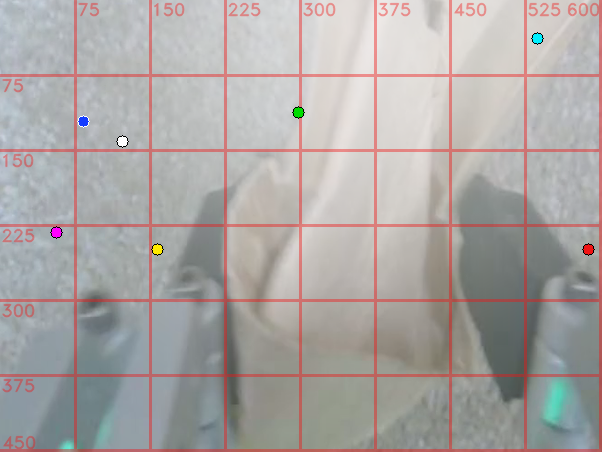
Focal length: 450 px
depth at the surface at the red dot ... 12.0 centimeters
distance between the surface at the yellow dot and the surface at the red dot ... 12.2 centimeters
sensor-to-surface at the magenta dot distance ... 13.3 centimeters
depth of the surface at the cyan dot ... 10.9 centimeters
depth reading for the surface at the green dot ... 12.5 centimeters
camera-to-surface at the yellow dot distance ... 13.1 centimeters
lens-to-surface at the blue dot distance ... 13.1 centimeters
